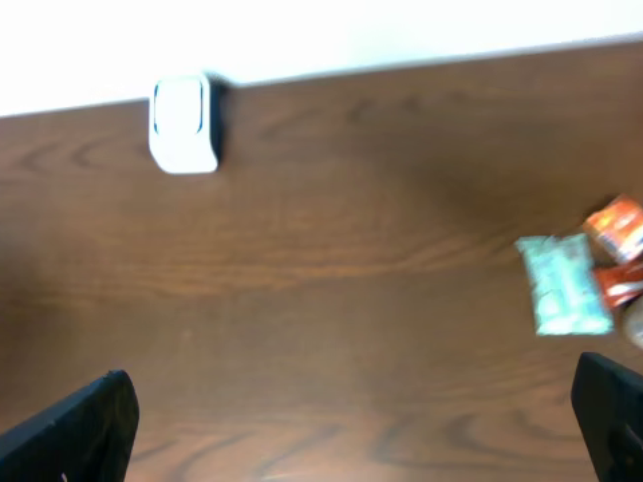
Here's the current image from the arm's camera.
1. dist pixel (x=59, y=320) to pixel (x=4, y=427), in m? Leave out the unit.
0.141
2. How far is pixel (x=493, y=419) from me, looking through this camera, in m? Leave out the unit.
0.495
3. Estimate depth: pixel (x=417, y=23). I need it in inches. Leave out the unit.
24.8
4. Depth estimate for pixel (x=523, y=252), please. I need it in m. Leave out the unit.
0.565
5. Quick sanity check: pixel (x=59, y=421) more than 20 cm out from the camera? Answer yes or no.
No
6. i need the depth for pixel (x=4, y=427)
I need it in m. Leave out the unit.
0.567
